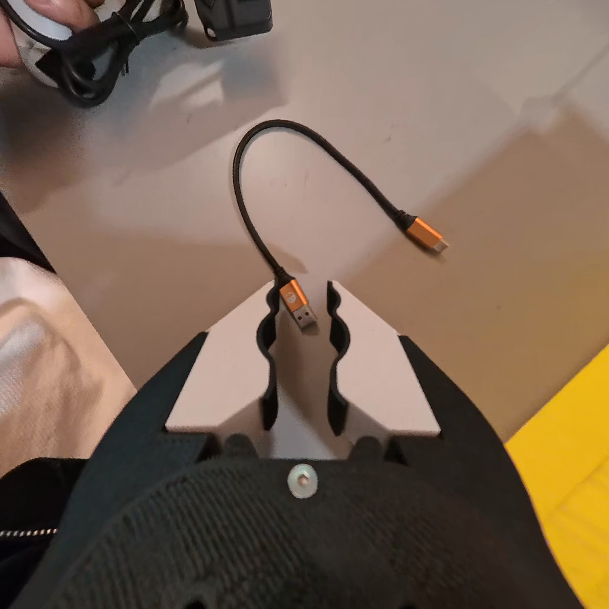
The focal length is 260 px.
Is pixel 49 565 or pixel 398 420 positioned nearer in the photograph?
pixel 49 565

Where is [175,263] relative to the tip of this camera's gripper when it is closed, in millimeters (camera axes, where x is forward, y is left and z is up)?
(22, 88, 14)

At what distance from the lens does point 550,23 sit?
19.5 centimetres

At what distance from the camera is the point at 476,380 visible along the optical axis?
0.164 metres

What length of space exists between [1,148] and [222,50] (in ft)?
0.577

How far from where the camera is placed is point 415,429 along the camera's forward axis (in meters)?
0.063

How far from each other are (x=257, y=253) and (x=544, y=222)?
0.655ft

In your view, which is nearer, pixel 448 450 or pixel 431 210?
pixel 448 450

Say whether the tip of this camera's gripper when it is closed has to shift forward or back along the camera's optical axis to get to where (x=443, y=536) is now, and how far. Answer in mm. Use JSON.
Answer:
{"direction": "back", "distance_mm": 110}

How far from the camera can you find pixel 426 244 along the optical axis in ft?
0.568

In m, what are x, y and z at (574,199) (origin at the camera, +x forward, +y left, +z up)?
(0.178, -0.188, 0.073)

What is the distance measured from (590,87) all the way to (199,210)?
0.300m

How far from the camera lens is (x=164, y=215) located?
17.9 centimetres

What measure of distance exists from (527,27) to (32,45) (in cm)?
34.4

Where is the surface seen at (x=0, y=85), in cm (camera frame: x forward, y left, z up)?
(19.0, 22.6, 16.3)

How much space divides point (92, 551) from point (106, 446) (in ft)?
0.072

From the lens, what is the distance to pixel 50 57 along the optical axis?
0.161 m

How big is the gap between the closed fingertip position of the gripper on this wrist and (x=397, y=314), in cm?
6.8

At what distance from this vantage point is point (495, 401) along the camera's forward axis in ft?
0.534

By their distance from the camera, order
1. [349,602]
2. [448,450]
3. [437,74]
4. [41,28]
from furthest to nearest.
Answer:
[437,74] > [41,28] > [448,450] > [349,602]

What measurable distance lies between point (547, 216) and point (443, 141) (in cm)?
8.9

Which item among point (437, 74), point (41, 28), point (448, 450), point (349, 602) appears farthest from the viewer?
point (437, 74)

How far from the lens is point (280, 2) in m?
0.198

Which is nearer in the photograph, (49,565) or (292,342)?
(49,565)

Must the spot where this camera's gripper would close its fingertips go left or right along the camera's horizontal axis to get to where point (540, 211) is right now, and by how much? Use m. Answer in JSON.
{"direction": "right", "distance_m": 0.164}

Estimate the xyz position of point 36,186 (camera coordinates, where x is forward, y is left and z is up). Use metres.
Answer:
(0.181, 0.190, 0.083)

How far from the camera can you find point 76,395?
19.5cm
